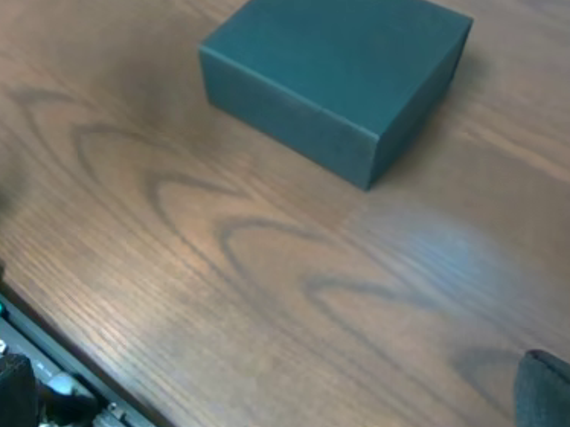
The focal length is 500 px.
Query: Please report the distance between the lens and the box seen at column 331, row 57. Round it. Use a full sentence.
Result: From the lens, the box is about 45 cm away.
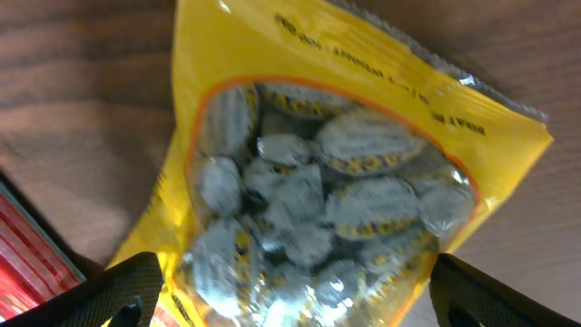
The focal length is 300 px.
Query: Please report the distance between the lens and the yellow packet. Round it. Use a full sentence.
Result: From the lens, the yellow packet is about 8 cm away.
